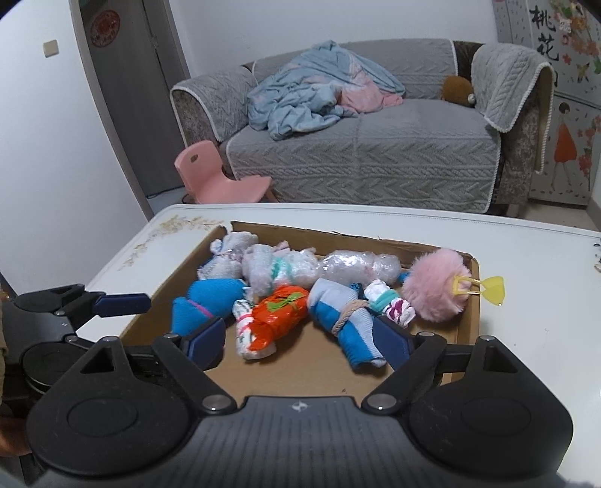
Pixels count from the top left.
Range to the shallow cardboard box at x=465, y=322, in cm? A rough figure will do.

Roughly 21 cm

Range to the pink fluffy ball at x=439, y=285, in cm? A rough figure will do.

Roughly 22 cm

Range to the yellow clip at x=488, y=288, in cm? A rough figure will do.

Roughly 20 cm

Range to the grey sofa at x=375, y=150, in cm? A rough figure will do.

Roughly 98 cm

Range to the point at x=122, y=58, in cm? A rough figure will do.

Roughly 136 cm

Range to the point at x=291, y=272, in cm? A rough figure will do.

Roughly 30 cm

